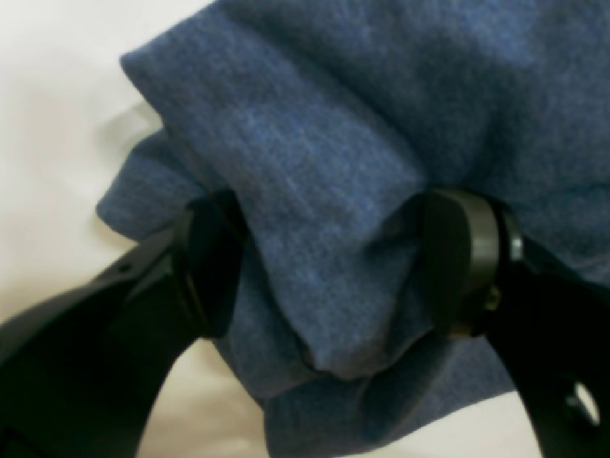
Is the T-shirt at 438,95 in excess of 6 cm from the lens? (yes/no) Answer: Yes
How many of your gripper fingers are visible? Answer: Two.
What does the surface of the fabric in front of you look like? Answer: It has a heathered look, with fine lighter flecks across it.
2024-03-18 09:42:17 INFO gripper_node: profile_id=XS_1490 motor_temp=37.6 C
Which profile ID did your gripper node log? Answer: The logged profile ID is XS_1490.
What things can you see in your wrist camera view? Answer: I can see a crumpled piece of blue fabric, a pale surface beneath it, and my two black gripper fingers.
